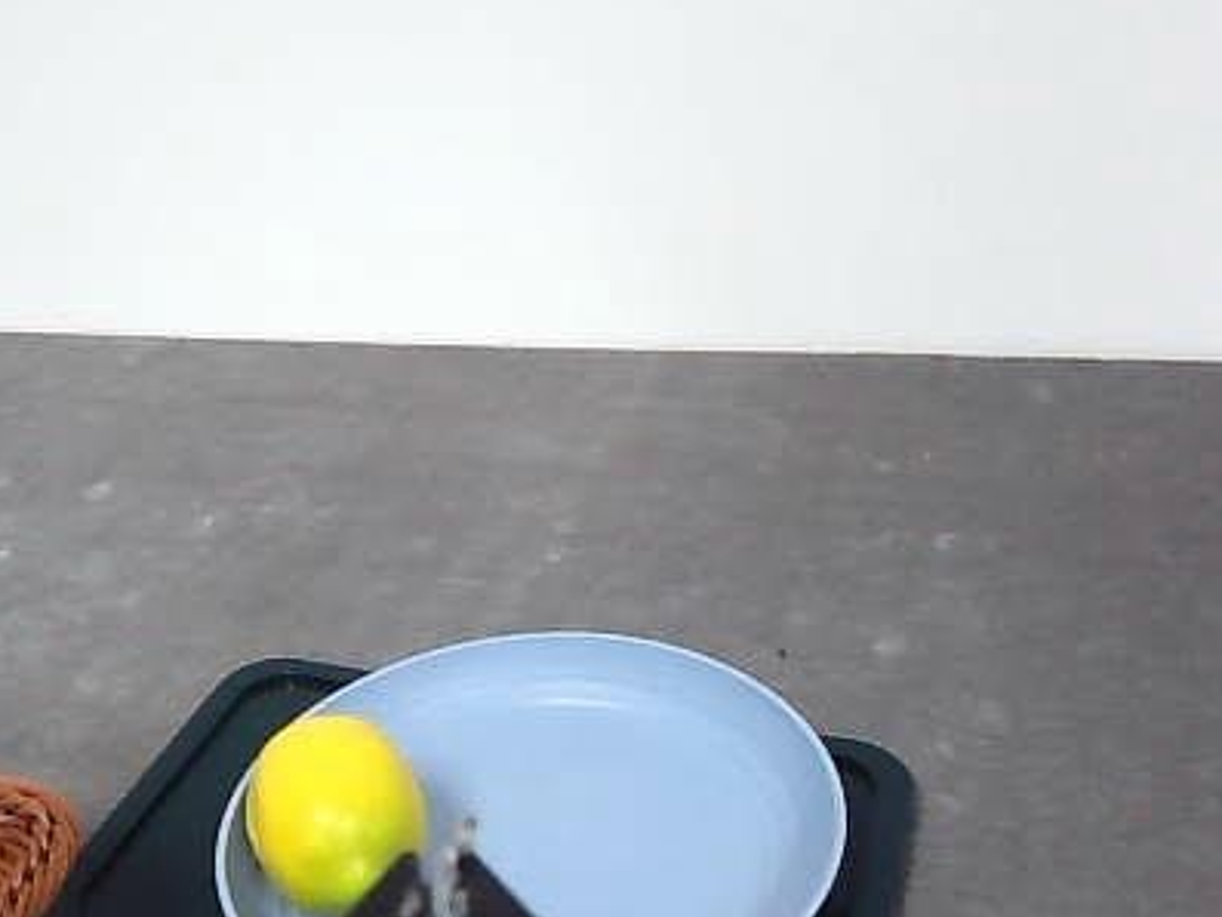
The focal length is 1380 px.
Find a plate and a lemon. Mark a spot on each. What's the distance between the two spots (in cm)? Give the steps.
Plate: pixel (654, 801), depth ≈ 46.8 cm
Lemon: pixel (333, 792), depth ≈ 42.0 cm
Gap in the image plane ≈ 10.5 cm
Depth gap = 46.8 − 42.0 = 4.8 cm
Distance = √(gap in the image plane² + depth gap²) = √(10.5² + 4.8²) = 11.5 cm
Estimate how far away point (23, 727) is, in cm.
56.7
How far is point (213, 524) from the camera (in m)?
0.688
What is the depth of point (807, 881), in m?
0.409
